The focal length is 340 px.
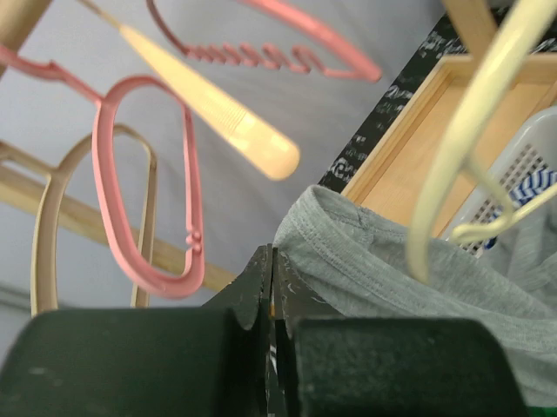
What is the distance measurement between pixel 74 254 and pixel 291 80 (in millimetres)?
537

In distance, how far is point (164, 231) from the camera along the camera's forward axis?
0.689 meters

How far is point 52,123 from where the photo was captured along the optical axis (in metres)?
0.535

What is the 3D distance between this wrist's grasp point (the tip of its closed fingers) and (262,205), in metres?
0.619

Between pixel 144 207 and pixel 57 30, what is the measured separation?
0.321m

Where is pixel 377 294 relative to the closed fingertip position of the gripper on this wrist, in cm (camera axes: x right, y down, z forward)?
(4.6, 1.8, 0.4)

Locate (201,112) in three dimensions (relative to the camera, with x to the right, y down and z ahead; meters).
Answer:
(-0.051, -0.064, 0.219)

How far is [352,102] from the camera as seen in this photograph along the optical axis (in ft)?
2.511

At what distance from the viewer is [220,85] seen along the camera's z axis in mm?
625

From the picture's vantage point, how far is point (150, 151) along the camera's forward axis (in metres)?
0.544

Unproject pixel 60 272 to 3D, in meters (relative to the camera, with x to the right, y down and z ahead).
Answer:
(-0.414, 0.115, 0.634)

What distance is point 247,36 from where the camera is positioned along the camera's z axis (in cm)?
61.2

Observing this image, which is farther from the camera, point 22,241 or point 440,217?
point 22,241

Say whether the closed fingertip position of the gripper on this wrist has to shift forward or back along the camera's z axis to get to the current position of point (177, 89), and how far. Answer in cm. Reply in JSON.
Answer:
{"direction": "forward", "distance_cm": 7.5}

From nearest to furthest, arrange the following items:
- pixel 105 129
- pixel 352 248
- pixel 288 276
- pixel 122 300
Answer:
pixel 288 276, pixel 352 248, pixel 105 129, pixel 122 300

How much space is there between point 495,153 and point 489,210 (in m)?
0.160

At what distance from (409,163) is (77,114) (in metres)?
0.581

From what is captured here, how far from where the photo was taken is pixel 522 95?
0.538 m

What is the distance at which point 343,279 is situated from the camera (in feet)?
0.502

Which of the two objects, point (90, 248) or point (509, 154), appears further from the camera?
point (90, 248)

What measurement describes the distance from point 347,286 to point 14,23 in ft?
1.099

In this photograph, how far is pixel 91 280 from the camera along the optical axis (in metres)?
0.666

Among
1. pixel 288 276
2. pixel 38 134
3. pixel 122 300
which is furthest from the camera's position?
pixel 122 300

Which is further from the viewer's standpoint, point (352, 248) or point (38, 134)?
point (38, 134)

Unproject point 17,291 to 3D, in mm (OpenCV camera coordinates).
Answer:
(-469, 143, 601)

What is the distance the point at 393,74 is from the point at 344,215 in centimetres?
74.5

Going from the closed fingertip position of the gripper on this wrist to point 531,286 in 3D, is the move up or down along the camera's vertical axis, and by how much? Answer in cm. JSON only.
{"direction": "down", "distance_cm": 3.8}
